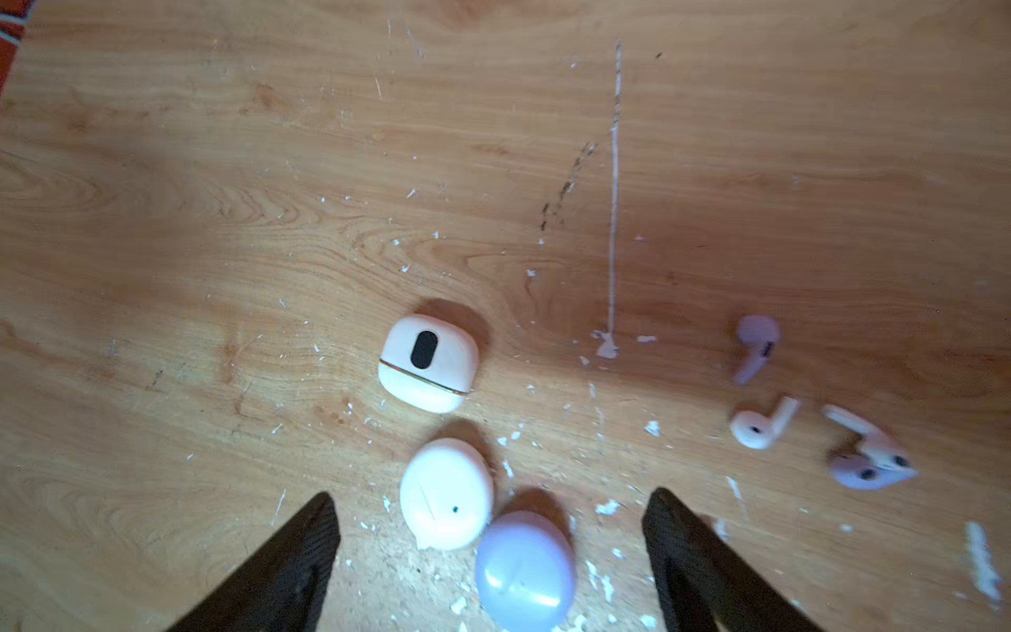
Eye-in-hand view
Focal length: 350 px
<question>I need the width of the white charging case @ (429, 352).</question>
<answer>2.1 inches</answer>
<question>Let me know the depth of the white earbud @ (756, 428).</question>
<answer>6.6 inches</answer>
<question>How far into the scene is the white charging case @ (429, 352), counting from the camera?</question>
<answer>7.4 inches</answer>
